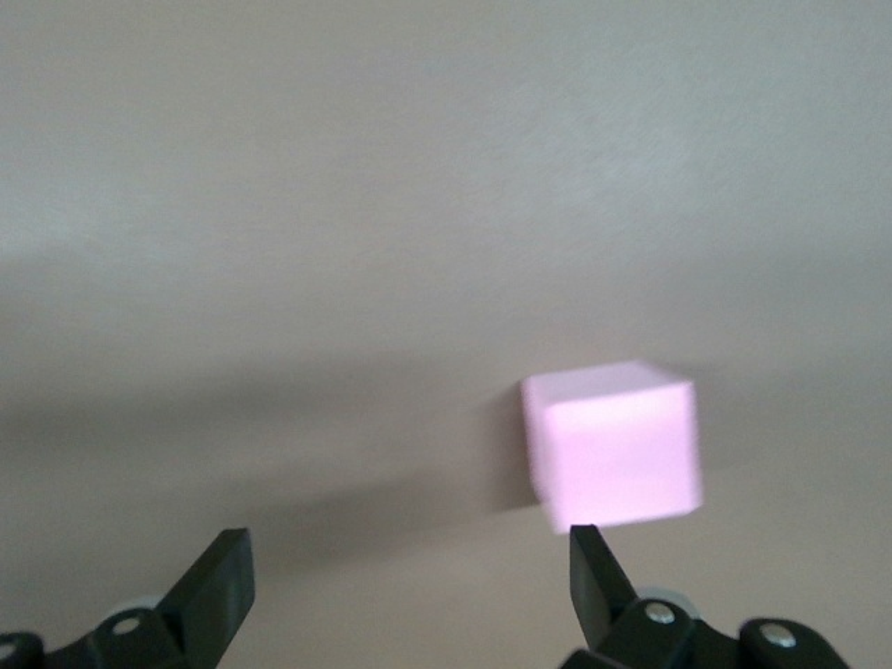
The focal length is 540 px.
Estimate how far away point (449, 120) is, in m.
0.269
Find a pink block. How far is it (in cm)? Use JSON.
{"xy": [611, 428], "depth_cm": 22.8}
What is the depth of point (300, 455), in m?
0.290
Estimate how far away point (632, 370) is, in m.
0.274
